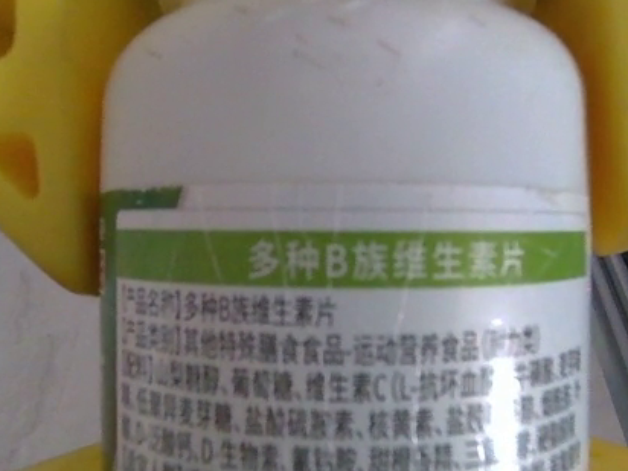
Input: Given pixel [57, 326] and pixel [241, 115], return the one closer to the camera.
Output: Pixel [241, 115], it seems.
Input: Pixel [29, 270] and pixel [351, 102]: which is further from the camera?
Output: Probably pixel [29, 270].
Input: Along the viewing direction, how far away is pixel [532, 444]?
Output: Estimated at 48 millimeters.
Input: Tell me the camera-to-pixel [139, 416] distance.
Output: About 50 millimeters.
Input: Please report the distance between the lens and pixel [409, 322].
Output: Approximately 44 millimeters.
